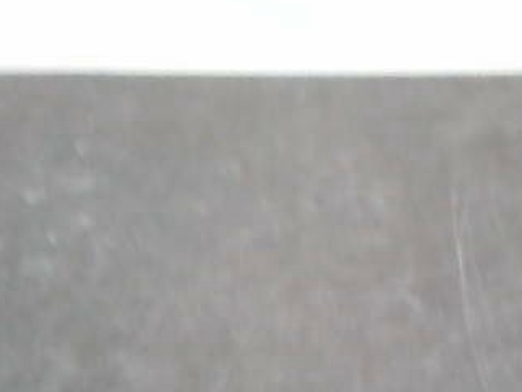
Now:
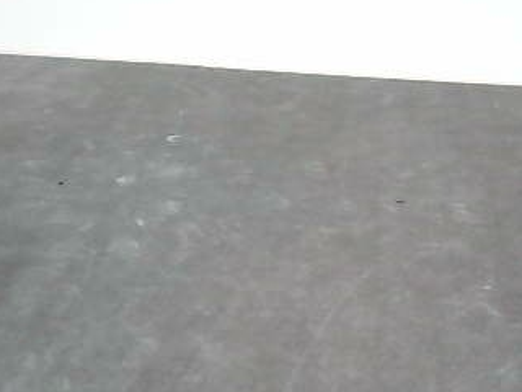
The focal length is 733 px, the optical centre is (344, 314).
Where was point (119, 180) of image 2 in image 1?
[28, 197]
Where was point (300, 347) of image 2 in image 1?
[225, 355]
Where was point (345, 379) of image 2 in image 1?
[271, 385]
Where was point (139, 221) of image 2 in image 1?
[51, 238]
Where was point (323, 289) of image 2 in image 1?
[245, 295]
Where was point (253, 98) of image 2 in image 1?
[164, 102]
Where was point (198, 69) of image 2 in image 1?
[105, 75]
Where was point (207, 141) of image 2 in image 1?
[119, 149]
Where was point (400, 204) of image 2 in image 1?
[318, 202]
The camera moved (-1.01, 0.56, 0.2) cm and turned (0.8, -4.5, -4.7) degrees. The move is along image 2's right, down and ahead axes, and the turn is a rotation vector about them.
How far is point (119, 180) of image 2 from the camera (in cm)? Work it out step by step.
Match in image 1: (28, 197)
Lens distortion: small
Without the rotation = (28, 197) rotated by (-0.8, 4.5, 4.7) degrees = (105, 188)
Parallax in x = 105 - 119 = -14 px
Pixels from centre = 105 - 344 = -239 px
Depth = (focal length * move right - pixels from centre * move ahead) / parallax = (733 * (-1.01) - (-239) * 0.2) / (-14) = (-740.33 - (-47.8)) / (-14) = -692.53 / (-14) = 49.5 cm
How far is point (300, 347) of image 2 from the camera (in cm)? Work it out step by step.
Match in image 1: (225, 355)
Lens distortion: small
Without the rotation = (225, 355) rotated by (-0.8, 4.5, 4.7) degrees = (280, 357)
Parallax in x = 280 - 300 = -20 px
Pixels from centre = 280 - 344 = -64 px
Depth = (focal length * move right - pixels from centre * move ahead) / parallax = (733 * (-1.01) - (-64) * 0.2) / (-20) = (-740.33 - (-12.8)) / (-20) = -727.53 / (-20) = 36.4 cm
